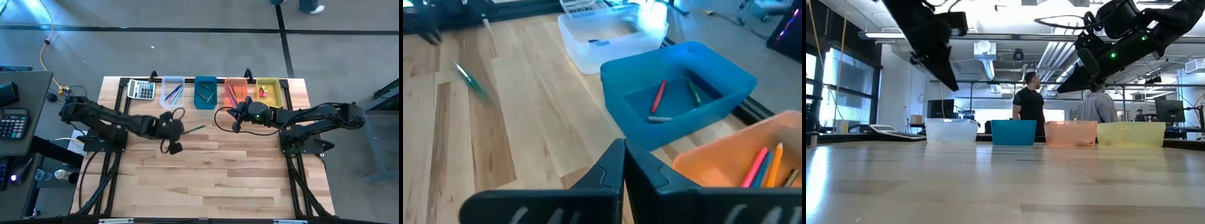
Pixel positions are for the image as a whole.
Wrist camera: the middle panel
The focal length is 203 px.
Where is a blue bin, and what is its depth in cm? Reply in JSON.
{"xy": [677, 93], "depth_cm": 34.2}
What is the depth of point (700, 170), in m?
0.242
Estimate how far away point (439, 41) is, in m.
0.434
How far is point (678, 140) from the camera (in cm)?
27.8
